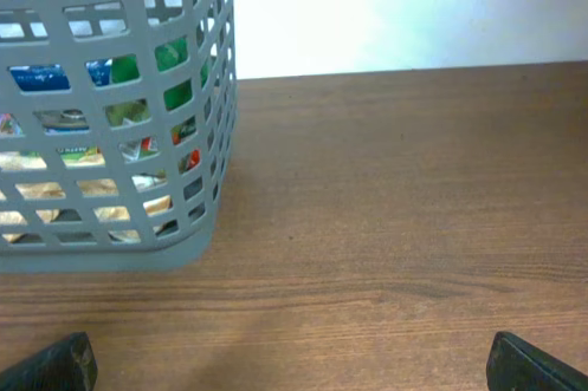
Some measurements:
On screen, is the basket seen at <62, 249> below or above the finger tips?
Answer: above
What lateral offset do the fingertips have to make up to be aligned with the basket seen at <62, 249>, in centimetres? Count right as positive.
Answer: -17.5
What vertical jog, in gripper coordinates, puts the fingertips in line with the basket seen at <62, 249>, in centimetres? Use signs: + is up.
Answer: -7.4
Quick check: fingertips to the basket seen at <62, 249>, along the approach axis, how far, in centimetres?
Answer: 17.5
